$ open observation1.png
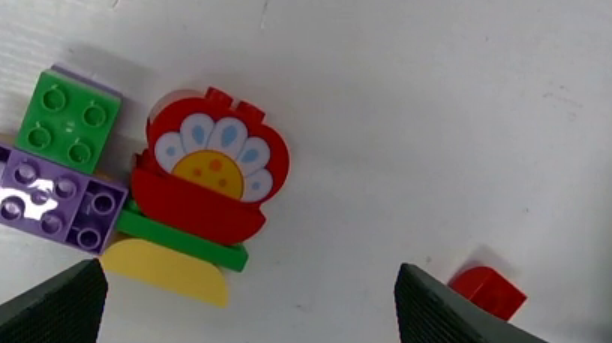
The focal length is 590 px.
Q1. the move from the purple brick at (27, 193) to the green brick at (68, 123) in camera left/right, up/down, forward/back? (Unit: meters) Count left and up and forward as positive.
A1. [-0.02, 0.03, 0.00]

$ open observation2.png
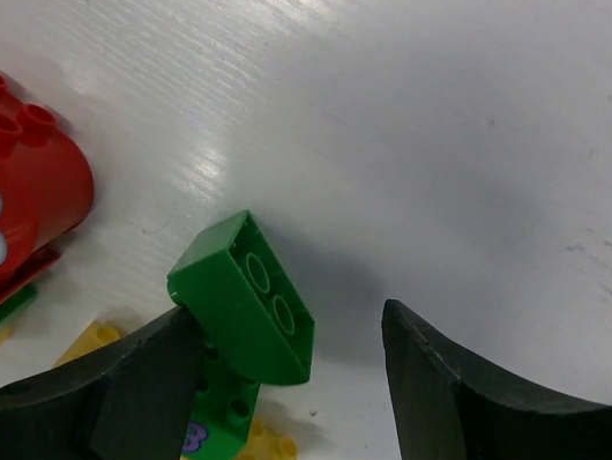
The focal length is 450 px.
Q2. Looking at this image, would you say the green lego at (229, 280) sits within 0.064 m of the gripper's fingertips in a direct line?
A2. Yes

